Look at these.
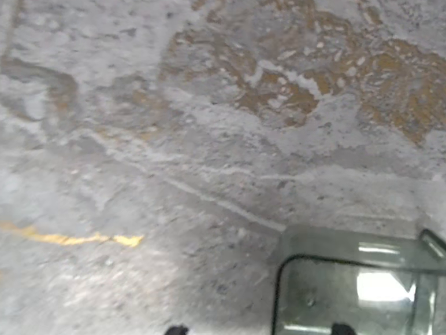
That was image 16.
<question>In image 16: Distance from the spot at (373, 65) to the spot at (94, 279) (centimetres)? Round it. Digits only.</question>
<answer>11</answer>
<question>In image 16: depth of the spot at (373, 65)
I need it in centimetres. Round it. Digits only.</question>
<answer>12</answer>
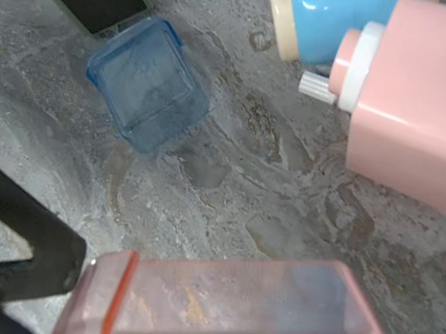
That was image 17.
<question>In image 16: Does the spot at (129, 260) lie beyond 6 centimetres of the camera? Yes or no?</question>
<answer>Yes.</answer>
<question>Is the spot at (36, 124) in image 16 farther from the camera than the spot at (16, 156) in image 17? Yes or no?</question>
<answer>No.</answer>
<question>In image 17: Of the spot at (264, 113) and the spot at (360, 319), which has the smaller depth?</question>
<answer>spot at (360, 319)</answer>
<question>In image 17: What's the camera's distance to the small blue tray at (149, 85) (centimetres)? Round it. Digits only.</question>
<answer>24</answer>
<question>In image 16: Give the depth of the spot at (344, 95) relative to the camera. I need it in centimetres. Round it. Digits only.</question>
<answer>12</answer>
